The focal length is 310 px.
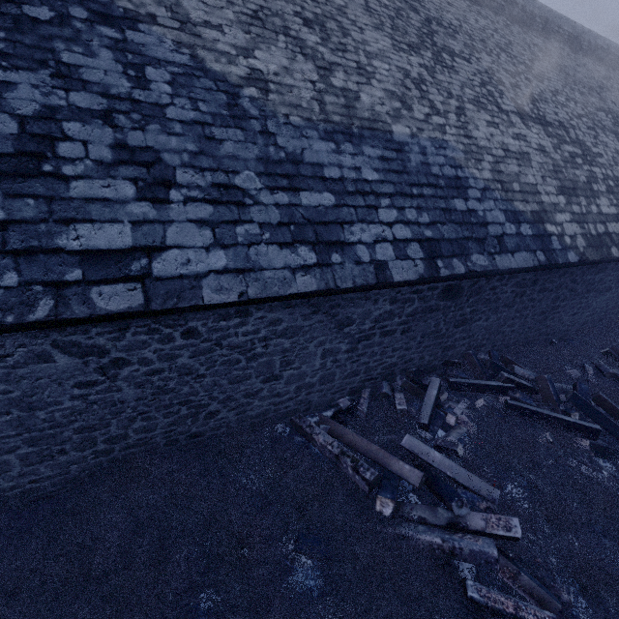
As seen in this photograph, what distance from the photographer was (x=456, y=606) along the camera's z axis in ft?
11.3

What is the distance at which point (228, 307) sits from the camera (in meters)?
3.57

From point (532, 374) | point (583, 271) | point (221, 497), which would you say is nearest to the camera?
point (221, 497)

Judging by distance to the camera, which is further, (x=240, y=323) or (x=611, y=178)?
(x=611, y=178)

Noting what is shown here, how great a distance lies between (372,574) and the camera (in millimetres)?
3484

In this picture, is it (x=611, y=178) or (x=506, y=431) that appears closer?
(x=506, y=431)

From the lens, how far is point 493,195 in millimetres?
6152

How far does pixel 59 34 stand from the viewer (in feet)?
11.4

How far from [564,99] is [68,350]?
13.7 metres

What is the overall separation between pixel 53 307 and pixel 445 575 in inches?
198

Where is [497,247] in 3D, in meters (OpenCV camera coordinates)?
(3.50, -1.16, 5.75)

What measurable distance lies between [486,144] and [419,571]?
759 cm

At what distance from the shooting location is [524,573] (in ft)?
12.4

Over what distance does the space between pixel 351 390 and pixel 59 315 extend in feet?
15.1

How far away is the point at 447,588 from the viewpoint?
11.9ft

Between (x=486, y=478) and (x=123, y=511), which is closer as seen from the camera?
(x=123, y=511)

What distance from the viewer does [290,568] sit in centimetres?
355

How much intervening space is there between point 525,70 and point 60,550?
1398 cm

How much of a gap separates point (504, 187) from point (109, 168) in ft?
22.8

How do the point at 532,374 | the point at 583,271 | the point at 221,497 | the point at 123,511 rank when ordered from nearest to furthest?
1. the point at 123,511
2. the point at 221,497
3. the point at 532,374
4. the point at 583,271

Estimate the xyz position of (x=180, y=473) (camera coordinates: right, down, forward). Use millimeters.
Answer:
(-1767, 2243, 4234)

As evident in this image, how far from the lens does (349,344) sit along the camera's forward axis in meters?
5.15

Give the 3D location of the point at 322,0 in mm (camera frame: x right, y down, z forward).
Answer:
(237, -5616, 5625)
